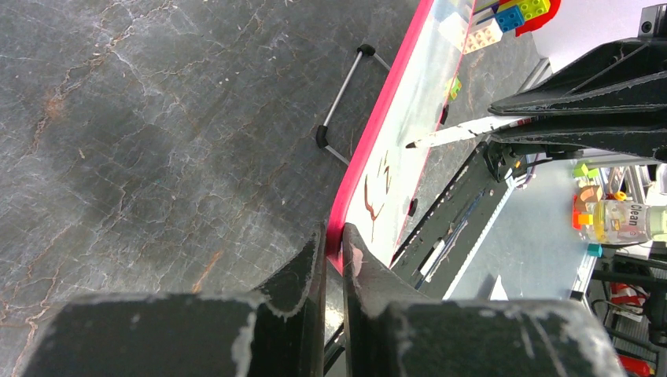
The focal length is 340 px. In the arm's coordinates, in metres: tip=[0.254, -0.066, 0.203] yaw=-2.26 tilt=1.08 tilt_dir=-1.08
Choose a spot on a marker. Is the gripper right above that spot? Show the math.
Marker: at (476, 127)
Going straight down, the gripper lands at: (209, 223)
Error right in the image ≈ 0.097 m
Error up in the image ≈ 0.058 m
Image right, in the arm's axes = (cos(yaw), sin(yaw)) = (cos(-2.26), sin(-2.26)) = (-0.636, -0.772)
Image up, in the arm's axes = (-sin(yaw), cos(yaw)) = (0.772, -0.636)
Move = error right · image right + error up · image up = 0.097 · (-0.636, -0.772) + 0.058 · (0.772, -0.636) = (-0.017, -0.112) m
New position = tip + move = (0.254, -0.066) + (-0.017, -0.112) = (0.237, -0.178) m
Distance to move = √((-0.017)² + (-0.112)²) = 0.113 m
Lined up (within 0.02 m)? 0.113 ≥ 0.02, so no
